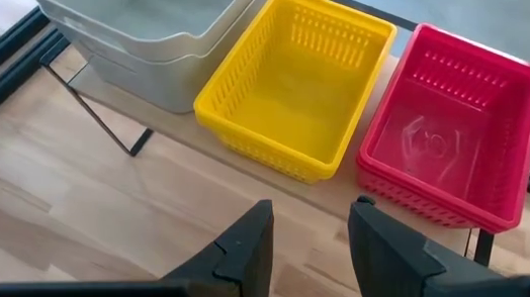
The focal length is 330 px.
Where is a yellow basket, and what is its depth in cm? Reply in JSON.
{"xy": [296, 80], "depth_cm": 32.9}
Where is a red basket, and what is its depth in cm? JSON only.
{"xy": [454, 139], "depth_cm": 30.7}
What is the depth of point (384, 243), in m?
0.076
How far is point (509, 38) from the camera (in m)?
1.744
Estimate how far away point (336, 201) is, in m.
0.291
